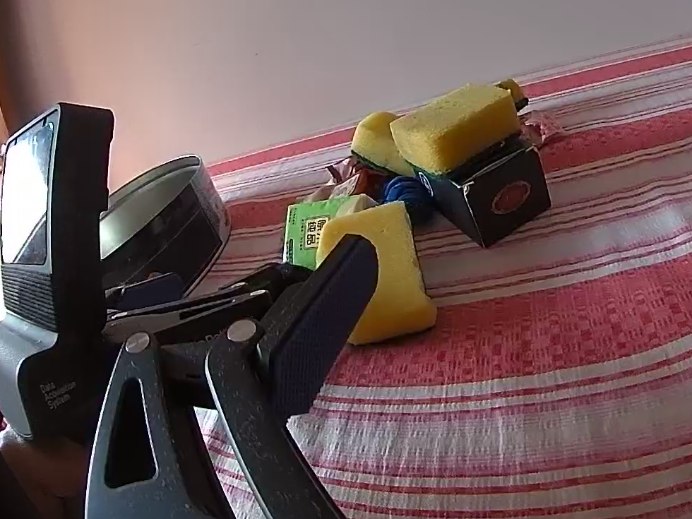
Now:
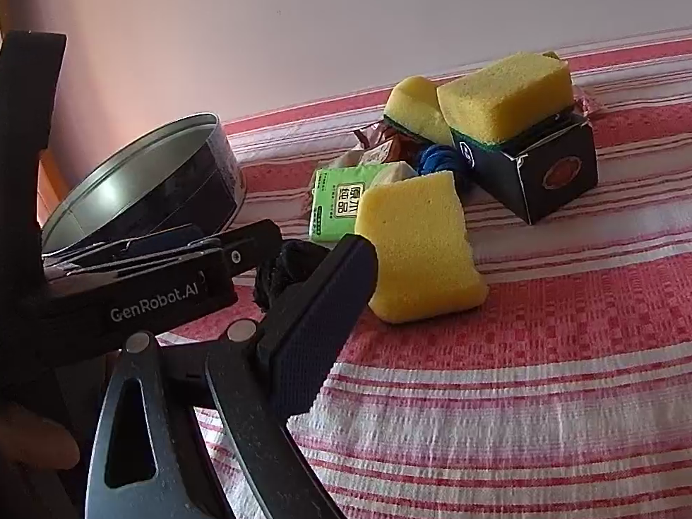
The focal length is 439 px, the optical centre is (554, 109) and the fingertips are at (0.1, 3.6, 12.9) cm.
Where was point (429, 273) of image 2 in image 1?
[381, 297]
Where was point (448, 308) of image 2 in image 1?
[403, 329]
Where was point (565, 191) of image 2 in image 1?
[515, 214]
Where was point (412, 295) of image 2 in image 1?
[370, 318]
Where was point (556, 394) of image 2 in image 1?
[498, 408]
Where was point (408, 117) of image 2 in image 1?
[373, 151]
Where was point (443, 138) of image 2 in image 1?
[405, 169]
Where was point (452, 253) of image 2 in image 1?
[404, 278]
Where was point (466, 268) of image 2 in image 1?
[416, 292]
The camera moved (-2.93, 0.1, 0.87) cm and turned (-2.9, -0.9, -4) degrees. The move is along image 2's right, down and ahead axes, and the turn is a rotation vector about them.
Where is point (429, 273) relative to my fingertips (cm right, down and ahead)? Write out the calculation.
Same point in image 1: (381, 297)
Lens distortion: too large to triangulate
Depth by eye ≈ 18.0 cm
Right of the camera ≈ -5.6 cm
Down from the camera ≈ 7.3 cm
Offset = (right, down, depth) - fingertips = (-5.6, 7.3, 18.0) - (0.1, 3.6, 12.9) = (-5.7, 3.7, 5.1) cm
Between the fingers? no
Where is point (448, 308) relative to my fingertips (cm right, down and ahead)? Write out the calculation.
Same point in image 1: (403, 329)
Lens distortion: too large to triangulate
Depth by eye ≈ 18.1 cm
Right of the camera ≈ -4.8 cm
Down from the camera ≈ 9.0 cm
Offset = (right, down, depth) - fingertips = (-4.8, 9.0, 18.1) - (0.1, 3.6, 12.9) = (-4.9, 5.4, 5.2) cm
Between the fingers? no
